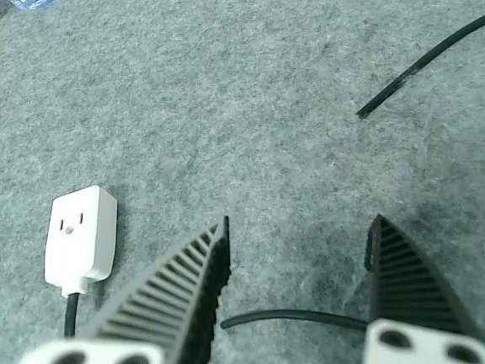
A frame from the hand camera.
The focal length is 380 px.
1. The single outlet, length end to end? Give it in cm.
4.9 cm
